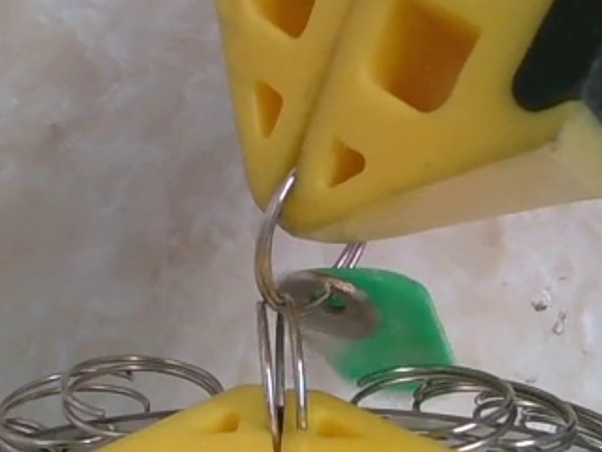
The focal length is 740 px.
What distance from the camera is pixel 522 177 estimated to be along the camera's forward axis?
71mm

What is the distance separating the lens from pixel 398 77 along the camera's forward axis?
78mm

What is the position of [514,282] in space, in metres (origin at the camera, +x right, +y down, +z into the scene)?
(0.079, 0.020, 0.278)

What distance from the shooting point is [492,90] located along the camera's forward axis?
0.214 feet

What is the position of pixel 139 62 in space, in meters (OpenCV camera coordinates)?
(-0.079, -0.080, 0.354)

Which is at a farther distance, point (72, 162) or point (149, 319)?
point (72, 162)

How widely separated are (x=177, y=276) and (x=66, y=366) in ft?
0.168

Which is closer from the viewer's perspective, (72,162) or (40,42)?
(72,162)

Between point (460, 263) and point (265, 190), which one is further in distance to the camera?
point (460, 263)

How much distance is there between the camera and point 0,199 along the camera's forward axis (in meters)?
0.308

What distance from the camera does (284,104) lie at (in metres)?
0.083

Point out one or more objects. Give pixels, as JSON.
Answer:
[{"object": "keyring", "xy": [89, 402]}, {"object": "green key", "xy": [377, 306]}]

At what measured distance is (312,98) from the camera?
0.081 meters

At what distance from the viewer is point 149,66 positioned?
35.3cm

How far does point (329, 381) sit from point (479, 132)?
0.652ft

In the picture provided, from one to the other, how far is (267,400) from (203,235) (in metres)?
0.210

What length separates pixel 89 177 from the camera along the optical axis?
1.031 feet

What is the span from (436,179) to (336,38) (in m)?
0.018
